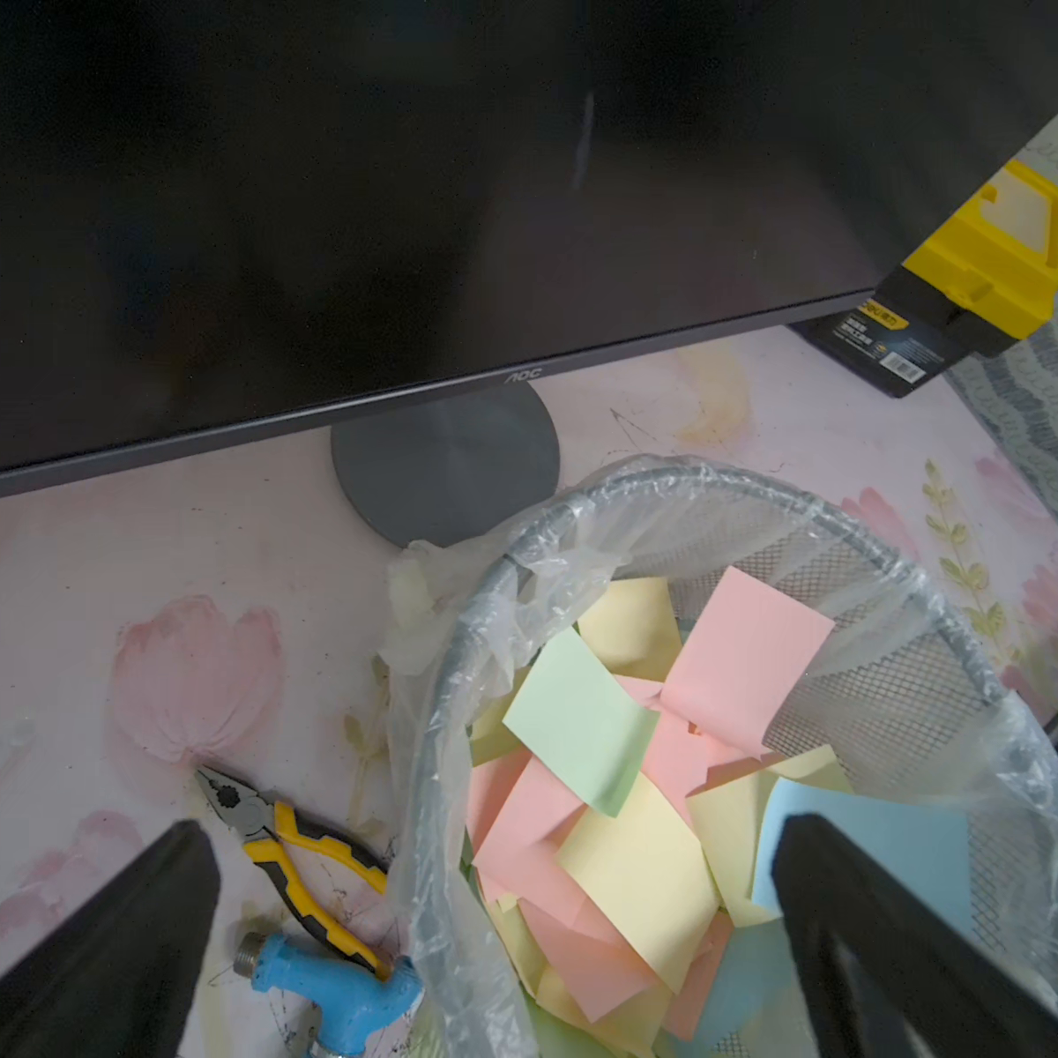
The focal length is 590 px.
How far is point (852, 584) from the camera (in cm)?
25.8
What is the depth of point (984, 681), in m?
0.232
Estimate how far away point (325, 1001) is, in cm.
34.0
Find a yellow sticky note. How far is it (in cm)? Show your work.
Position in the image: (629, 857)
Opposite edges: (595, 811), (703, 934)
Size in pixels = √((703 - 595)² + (934 - 811)²) = 164 px
Real size ≈ 7.0 cm
Depth = focal length × real size / size in pixels = 590 × 7.0 / 164 = 25.2 cm
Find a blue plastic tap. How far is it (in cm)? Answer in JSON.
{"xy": [359, 1001], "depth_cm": 34.1}
